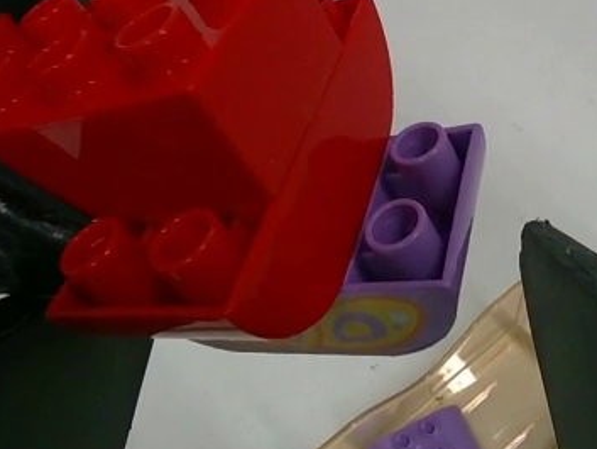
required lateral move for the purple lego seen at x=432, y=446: right
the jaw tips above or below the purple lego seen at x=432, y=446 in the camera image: above
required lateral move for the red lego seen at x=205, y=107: left
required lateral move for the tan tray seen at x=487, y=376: right
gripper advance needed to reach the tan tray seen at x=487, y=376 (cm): 8.0
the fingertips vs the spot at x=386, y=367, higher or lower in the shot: higher
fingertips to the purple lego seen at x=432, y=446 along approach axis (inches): 1.4
